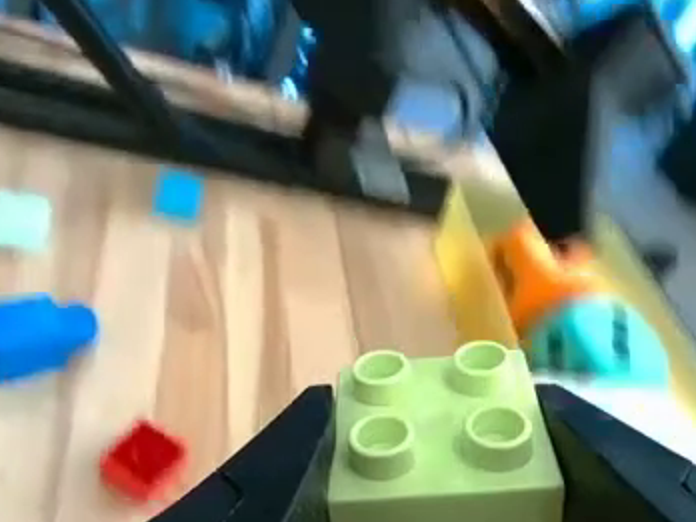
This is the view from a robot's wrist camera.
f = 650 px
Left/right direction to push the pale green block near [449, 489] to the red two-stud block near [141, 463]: left.
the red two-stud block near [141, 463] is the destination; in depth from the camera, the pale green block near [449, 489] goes farther
